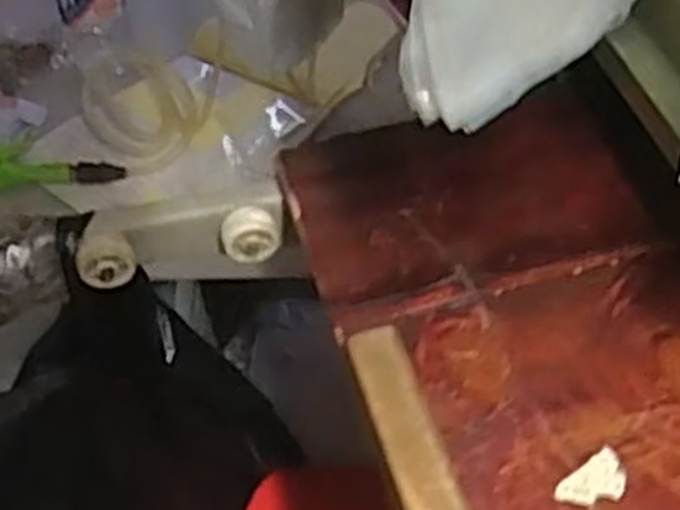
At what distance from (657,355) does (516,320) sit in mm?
91

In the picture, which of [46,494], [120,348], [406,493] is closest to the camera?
[406,493]

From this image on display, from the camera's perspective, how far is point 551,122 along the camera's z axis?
0.768 metres

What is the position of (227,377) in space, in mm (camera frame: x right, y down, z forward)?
(-110, 121, 968)

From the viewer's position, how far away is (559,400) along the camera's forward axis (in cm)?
59.2

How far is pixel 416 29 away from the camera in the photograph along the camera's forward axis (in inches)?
19.53

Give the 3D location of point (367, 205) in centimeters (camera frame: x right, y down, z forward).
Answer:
(2.0, -3.6, 72.8)

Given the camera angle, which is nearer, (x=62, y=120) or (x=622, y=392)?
(x=622, y=392)

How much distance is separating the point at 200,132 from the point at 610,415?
1.972 ft

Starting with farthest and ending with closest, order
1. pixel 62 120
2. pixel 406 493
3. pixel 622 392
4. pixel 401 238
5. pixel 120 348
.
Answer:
pixel 62 120 → pixel 120 348 → pixel 401 238 → pixel 622 392 → pixel 406 493

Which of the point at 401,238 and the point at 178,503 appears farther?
the point at 178,503

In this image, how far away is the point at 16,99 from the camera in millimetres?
1108

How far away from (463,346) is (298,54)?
0.300 metres

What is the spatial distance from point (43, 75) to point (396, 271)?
0.624 m

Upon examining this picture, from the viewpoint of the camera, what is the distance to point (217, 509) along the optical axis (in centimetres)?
108.9

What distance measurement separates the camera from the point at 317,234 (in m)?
0.704

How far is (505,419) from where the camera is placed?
588mm

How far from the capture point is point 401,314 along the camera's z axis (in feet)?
2.118

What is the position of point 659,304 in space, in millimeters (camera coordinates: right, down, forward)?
(213, 33, 647)

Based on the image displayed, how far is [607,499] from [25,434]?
0.552 m

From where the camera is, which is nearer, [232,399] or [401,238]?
[401,238]

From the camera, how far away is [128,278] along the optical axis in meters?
0.751

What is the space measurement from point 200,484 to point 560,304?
53.6 cm
